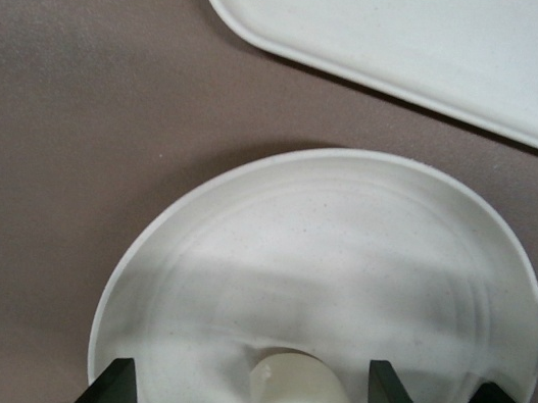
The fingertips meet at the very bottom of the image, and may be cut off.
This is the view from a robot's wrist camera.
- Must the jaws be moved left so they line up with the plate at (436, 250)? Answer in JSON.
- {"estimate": false}
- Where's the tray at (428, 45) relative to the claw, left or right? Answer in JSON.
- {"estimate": "right"}
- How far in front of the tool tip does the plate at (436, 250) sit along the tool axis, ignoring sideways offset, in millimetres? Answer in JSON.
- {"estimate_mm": 22}
